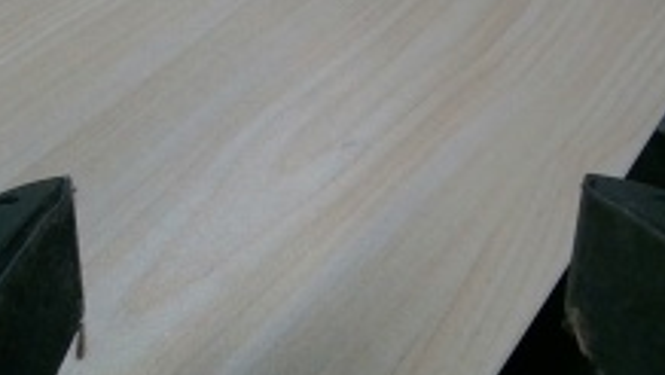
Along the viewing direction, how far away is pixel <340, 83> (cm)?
Pixel <340, 83> sits about 17.5 cm away.

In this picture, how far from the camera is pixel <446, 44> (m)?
Depth: 0.191 m.

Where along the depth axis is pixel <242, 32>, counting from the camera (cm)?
That's 18.0 cm.

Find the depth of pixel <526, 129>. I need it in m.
Looks like 0.179 m.

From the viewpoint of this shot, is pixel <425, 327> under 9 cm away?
No.

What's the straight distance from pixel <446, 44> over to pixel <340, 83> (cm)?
Around 3.7 cm, point to point.

